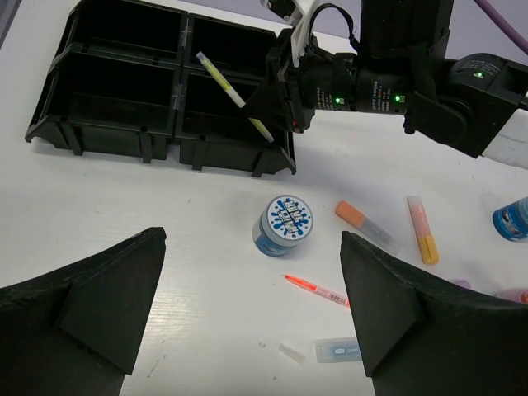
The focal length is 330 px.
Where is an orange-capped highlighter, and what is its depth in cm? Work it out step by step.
Location: (426, 241)
Edge pixels: (413, 196), (432, 263)
Apparent size = √((432 - 413)² + (263 - 196)²) = 70 px
Physical size ≈ 11.8 cm
Distance = focal length · physical size / apparent size = 330 · 11.8 / 70 = 55.6 cm
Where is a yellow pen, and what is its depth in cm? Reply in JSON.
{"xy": [266, 134], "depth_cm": 45.3}
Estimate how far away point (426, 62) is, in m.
0.265
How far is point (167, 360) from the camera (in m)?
0.367
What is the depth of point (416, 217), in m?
0.539
